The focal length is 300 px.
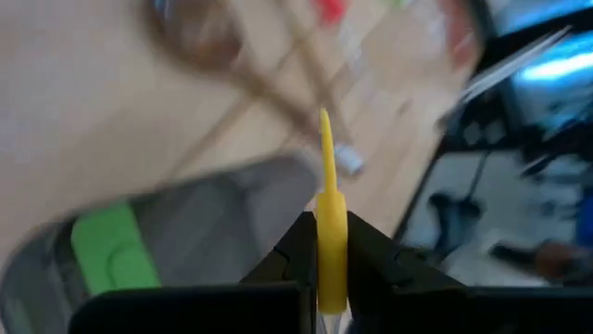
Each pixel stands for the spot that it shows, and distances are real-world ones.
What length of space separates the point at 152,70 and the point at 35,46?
57mm

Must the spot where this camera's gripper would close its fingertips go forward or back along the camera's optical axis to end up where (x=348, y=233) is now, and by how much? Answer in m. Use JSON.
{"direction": "back", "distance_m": 0.023}

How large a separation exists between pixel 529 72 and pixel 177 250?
2.271 feet

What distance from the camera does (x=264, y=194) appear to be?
244 mm

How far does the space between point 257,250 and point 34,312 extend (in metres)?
0.13

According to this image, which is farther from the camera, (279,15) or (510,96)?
(510,96)

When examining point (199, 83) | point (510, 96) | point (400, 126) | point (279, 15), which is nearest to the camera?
point (199, 83)

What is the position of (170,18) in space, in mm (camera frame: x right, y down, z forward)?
(-81, -96, 187)

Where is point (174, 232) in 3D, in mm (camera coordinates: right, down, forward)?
(-83, 41, 199)

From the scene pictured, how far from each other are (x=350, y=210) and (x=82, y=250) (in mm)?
224

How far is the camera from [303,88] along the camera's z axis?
27.0 cm

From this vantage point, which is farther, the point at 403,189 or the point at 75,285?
the point at 403,189

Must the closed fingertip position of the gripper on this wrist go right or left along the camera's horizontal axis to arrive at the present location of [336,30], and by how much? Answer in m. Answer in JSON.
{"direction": "right", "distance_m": 0.028}

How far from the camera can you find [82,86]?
0.17 metres

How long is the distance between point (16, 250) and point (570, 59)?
78.0 cm

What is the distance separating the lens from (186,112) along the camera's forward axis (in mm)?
206

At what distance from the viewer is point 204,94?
21.3 centimetres

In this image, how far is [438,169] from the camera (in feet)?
1.38

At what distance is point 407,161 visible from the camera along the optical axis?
14.75 inches

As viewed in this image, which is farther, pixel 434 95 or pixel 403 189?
pixel 434 95

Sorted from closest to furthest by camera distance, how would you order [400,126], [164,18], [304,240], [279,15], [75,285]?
[304,240] < [75,285] < [164,18] < [279,15] < [400,126]

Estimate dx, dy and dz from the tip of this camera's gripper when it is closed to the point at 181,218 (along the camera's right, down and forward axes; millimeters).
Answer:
(-90, 14, 93)

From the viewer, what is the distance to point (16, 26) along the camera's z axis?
15.2 cm

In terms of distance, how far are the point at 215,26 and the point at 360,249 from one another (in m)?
0.18

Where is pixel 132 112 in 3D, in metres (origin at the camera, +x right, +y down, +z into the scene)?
(-0.103, -0.036, 0.185)

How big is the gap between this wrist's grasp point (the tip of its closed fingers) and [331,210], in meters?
0.02

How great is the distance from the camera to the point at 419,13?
397 mm
